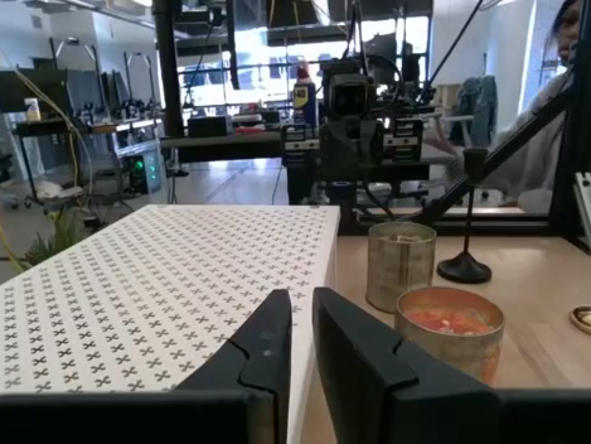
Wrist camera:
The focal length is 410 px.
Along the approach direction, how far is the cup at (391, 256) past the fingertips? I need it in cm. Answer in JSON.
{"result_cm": 31.6}
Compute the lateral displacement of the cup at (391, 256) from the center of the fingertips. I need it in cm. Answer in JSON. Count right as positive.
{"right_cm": 13.4}
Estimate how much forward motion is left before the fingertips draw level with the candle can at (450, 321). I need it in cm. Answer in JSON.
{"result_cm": 18.0}
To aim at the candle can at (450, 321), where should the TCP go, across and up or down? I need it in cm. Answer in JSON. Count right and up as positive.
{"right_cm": 14.0, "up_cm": -12.0}
